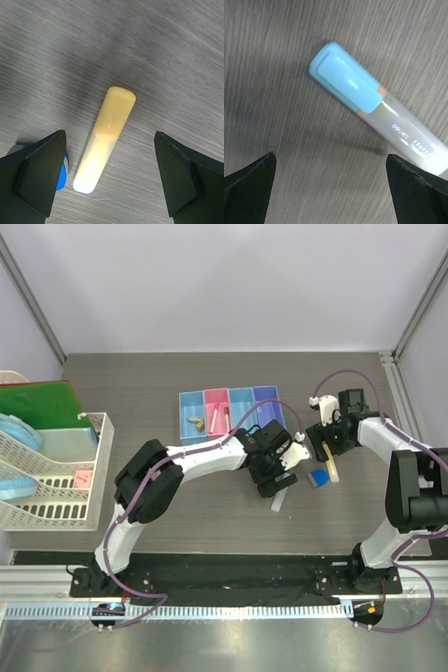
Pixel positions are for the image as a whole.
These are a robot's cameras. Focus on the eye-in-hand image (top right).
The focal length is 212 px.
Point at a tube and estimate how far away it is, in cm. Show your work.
Location: (380, 107)
Endpoints: (369, 125), (394, 98)
Apparent size = √((394 − 369)² + (125 − 98)²) = 37 px
True size ≈ 2.3 cm
Depth = focal length × true size ÷ apparent size = 212 × 2.3 ÷ 37 = 13.2 cm
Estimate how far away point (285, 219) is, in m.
0.179
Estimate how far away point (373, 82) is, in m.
0.124
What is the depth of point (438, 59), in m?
0.133
